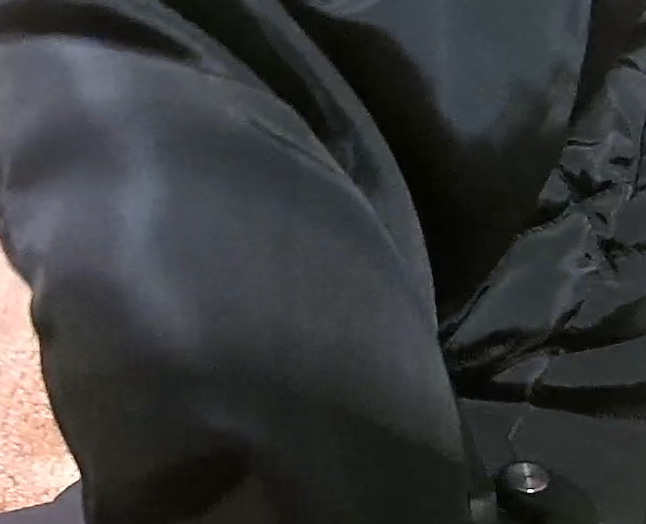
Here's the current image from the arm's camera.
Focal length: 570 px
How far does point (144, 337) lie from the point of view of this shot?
6.3 cm
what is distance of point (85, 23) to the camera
7.4 cm
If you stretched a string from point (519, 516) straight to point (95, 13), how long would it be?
9.8 cm
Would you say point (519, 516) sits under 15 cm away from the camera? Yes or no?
yes
